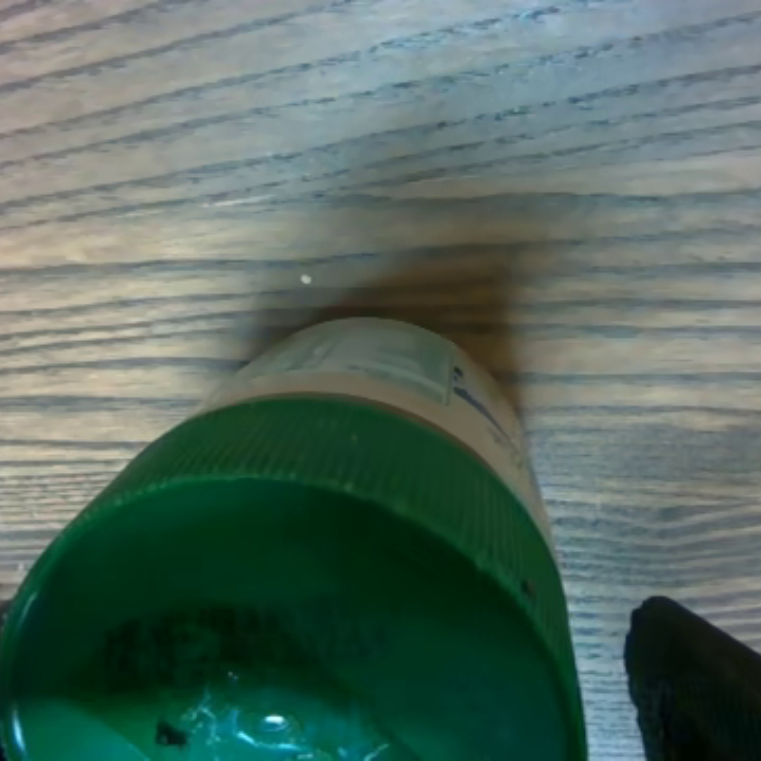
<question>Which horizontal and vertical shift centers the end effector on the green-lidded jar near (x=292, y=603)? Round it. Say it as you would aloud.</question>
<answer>Left zero inches / up one inch.</answer>
